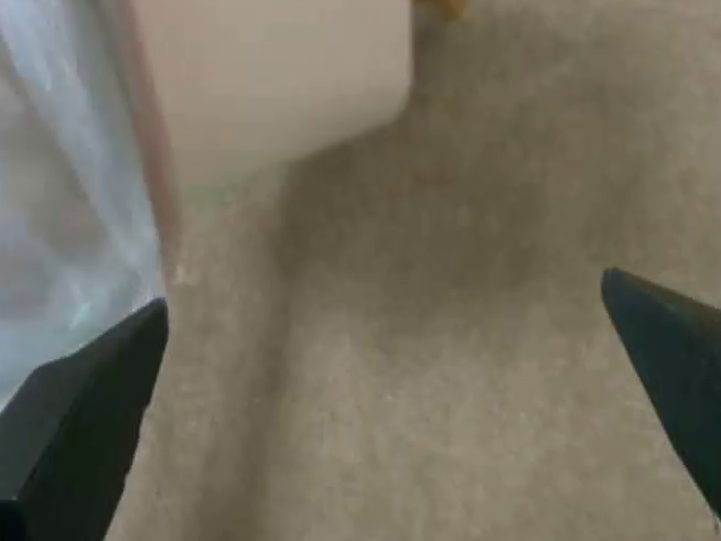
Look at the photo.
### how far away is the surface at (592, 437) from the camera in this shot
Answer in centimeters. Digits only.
39.4

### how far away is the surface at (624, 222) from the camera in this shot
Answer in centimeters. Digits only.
40.9

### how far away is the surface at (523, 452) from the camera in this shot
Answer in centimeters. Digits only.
41.4

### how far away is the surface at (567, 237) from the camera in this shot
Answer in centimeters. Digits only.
42.6

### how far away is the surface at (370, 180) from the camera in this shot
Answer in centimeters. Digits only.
51.4

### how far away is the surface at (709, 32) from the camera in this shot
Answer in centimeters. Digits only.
40.7

